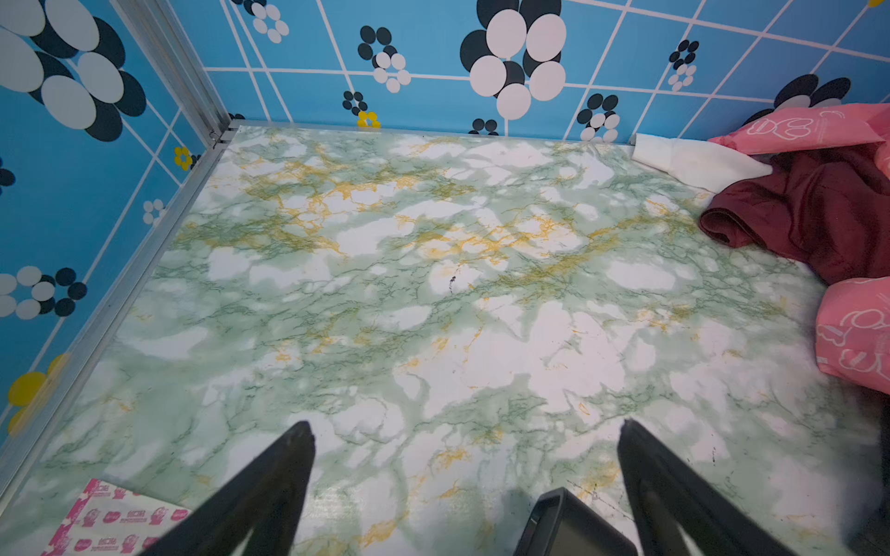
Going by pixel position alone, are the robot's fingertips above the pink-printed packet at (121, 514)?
Yes.
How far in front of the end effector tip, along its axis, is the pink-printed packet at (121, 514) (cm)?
Roughly 6.4 centimetres.
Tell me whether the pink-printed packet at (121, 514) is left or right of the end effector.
I'm going with left.
